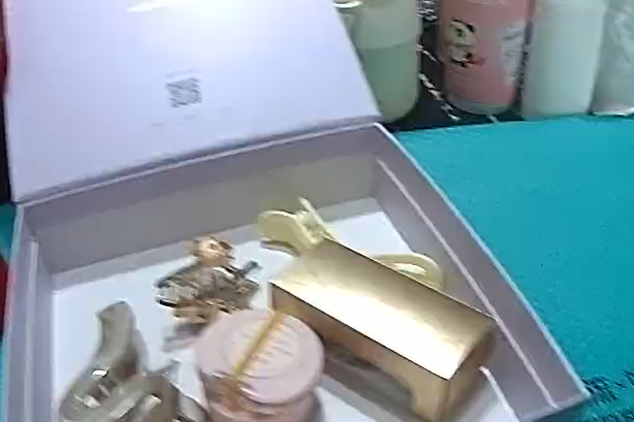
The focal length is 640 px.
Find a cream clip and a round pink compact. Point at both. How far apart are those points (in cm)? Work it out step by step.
Cream clip: at (294, 224), depth ≈ 35.9 cm
Round pink compact: at (258, 378), depth ≈ 26.3 cm
Offset in the image plane ≈ 7.6 cm
Depth offset = 35.9 − 26.3 = 9.6 cm
Distance = √(offset in the image plane² + depth offset²) = √(7.6² + 9.6²) = 12.2 cm
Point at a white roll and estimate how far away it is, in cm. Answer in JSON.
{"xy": [563, 42], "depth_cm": 43.8}
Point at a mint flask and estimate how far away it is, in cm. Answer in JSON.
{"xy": [376, 23], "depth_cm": 42.1}
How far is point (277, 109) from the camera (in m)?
0.37
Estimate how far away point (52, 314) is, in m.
0.35
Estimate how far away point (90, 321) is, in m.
0.35
